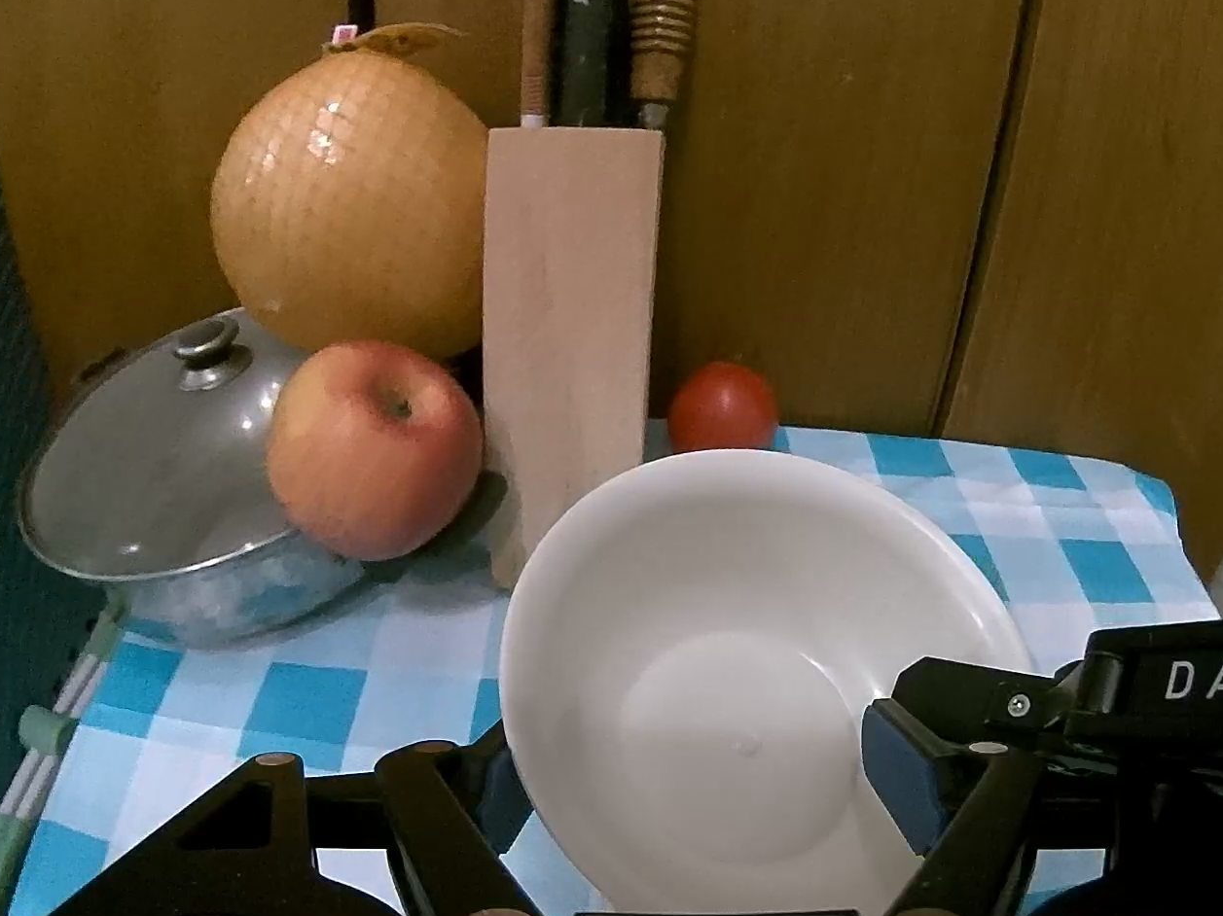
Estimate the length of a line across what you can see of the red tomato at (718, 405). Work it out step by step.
Real size ~ 6.1 cm
Edge pixels: (670, 408), (775, 403)
Apparent size = sqrt((775 - 670)**2 + (408 - 403)**2) = 105 px
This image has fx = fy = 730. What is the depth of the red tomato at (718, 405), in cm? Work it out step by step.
Distance = focal length * real size / apparent size = 730 * 6.1 / 105 = 42.4 cm
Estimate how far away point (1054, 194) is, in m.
0.349
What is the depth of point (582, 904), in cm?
21.8
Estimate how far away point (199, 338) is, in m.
0.278
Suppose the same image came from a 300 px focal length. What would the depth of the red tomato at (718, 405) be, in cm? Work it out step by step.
Distance = focal length * real size / apparent size = 300 * 6.1 / 105 = 17.4 cm
